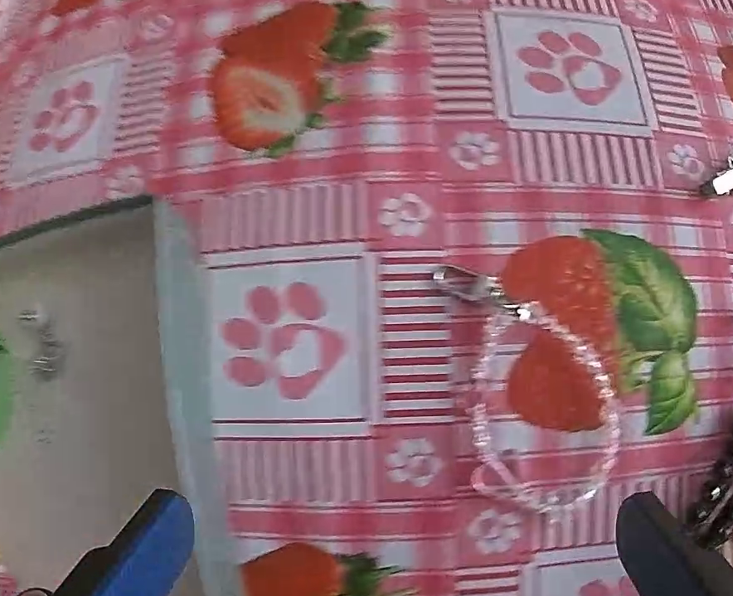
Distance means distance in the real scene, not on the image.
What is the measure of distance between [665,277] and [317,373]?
0.15m

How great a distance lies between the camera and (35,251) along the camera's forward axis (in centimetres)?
19.4

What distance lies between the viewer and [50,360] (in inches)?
7.83

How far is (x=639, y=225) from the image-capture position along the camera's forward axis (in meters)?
0.19

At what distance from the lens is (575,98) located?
8.09 inches

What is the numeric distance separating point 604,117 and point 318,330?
0.16 metres

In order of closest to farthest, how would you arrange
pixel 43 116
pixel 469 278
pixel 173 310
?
pixel 173 310 < pixel 469 278 < pixel 43 116

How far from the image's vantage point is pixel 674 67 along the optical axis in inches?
8.08

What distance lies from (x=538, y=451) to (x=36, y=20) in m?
0.39

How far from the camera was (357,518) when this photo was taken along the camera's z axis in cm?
18.2

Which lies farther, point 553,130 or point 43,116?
point 43,116

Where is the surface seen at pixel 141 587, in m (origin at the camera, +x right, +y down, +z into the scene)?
(-0.044, 0.053, 0.079)

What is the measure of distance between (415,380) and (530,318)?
50 millimetres

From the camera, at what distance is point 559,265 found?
0.631 feet

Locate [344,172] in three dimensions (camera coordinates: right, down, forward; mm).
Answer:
(-9, -52, 207)

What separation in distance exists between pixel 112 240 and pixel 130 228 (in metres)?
0.01

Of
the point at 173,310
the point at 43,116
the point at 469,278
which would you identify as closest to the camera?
the point at 173,310

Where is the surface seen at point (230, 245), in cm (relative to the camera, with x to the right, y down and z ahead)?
(-5.6, -2.2, 20.7)

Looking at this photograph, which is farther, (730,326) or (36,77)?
(36,77)

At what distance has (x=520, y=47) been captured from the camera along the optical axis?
21.3 cm

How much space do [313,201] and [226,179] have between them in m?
0.04

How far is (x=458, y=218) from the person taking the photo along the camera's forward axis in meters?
0.20

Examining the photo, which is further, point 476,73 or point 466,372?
point 476,73
